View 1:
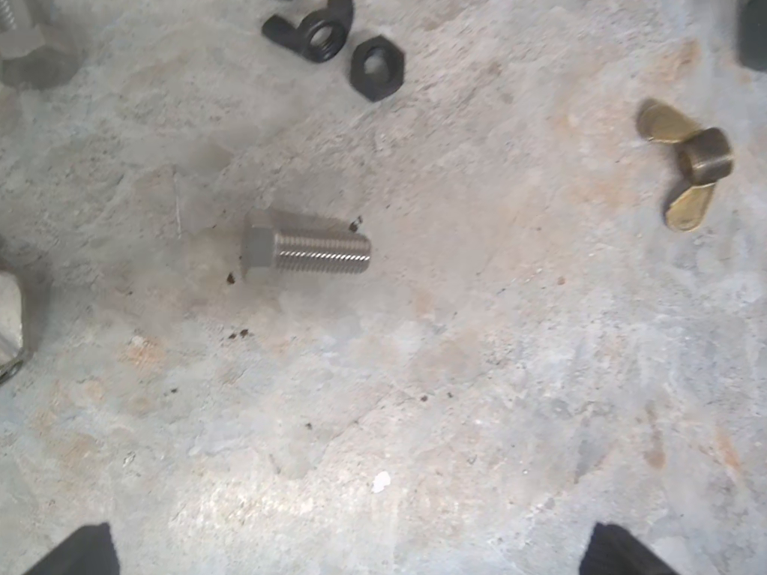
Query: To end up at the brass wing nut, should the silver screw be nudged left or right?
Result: right
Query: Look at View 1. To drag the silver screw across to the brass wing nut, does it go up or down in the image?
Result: down
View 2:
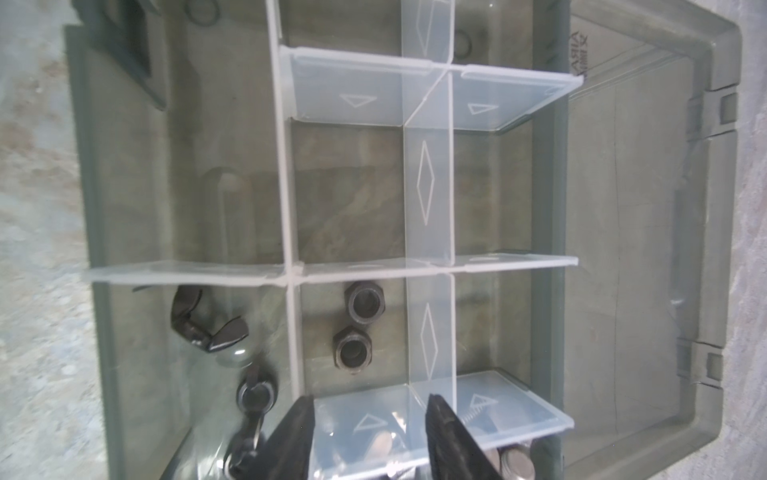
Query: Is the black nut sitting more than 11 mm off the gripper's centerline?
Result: Yes
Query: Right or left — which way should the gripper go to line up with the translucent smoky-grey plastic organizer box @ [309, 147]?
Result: left
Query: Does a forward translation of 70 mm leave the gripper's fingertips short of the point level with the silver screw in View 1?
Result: Yes
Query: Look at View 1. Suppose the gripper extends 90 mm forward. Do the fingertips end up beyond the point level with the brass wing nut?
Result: No
